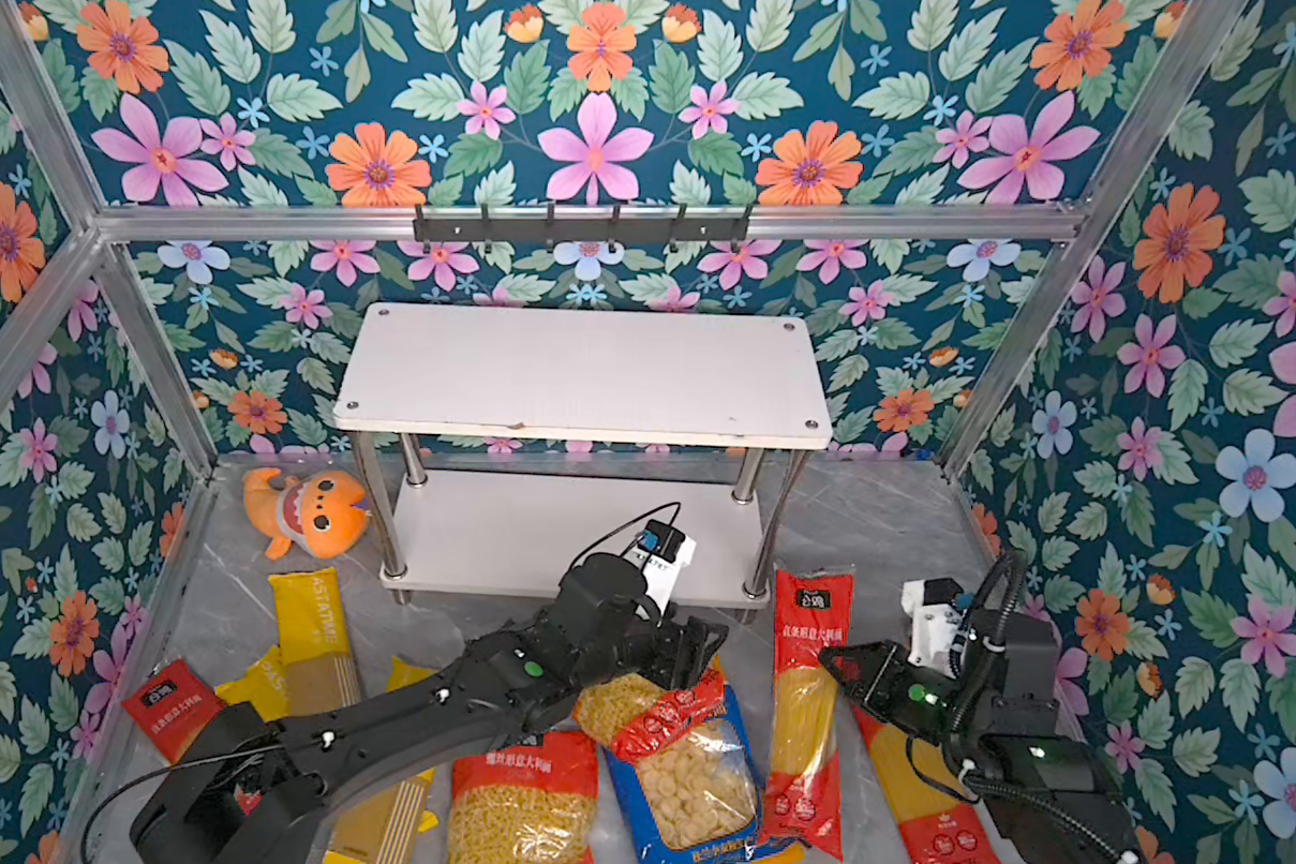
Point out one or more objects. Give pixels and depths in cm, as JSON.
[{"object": "black hook rail", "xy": [479, 229], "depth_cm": 93.7}, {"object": "orange plush toy", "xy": [326, 512], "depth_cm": 105.8}]
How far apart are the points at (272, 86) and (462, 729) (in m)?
0.713
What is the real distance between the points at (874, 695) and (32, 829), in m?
0.901
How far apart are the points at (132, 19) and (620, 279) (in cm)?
60.1
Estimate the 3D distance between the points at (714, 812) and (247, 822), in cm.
55.2
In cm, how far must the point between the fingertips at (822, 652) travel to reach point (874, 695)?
10.9
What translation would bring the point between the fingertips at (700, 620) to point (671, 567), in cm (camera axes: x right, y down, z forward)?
-4.4, -5.8, -8.6
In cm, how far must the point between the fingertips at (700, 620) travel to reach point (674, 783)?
19.5
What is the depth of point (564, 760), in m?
0.886
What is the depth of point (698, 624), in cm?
72.1
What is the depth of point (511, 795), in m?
0.860
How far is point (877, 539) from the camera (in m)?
1.134
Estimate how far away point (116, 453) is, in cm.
104.8
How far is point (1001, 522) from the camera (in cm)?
115.5
